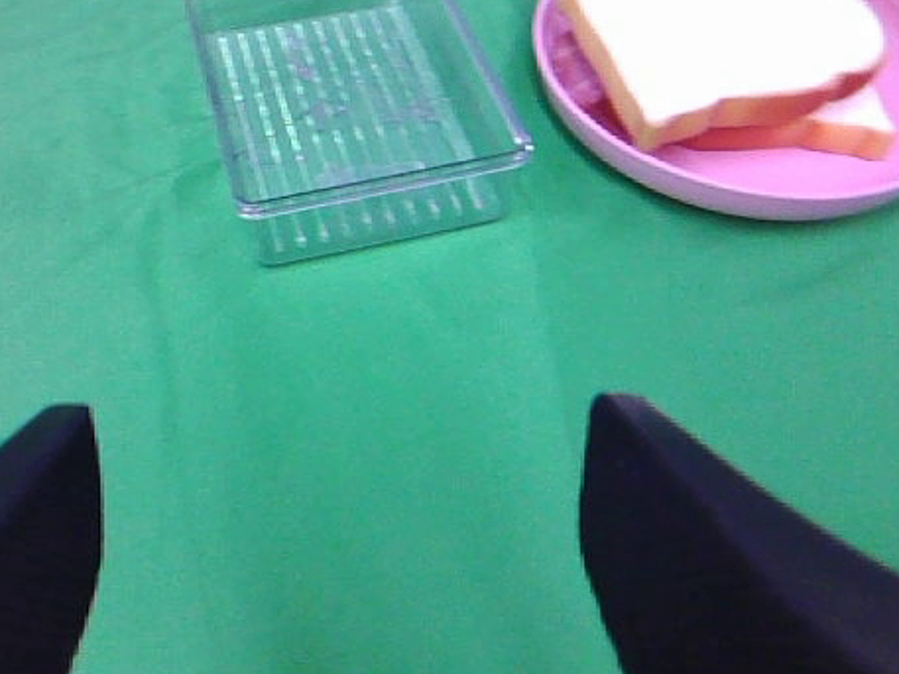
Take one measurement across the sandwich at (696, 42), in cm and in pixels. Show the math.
Actual size ≈ 13.8 cm
Edge pixels: (590, 64), (870, 7)
Size in pixels = √((870 - 590)² + (64 - 7)²) = 286 px
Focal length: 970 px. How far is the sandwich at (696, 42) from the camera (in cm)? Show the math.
Distance from the camera = focal length · actual size / size in pixels = 970 · 13.8 / 286 = 46.8 cm
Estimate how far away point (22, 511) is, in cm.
9.3
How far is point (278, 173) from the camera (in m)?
0.481
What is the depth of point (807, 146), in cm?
47.5
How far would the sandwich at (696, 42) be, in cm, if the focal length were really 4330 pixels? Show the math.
Distance from the camera = focal length · actual size / size in pixels = 4330 · 13.8 / 286 = 208.9 cm
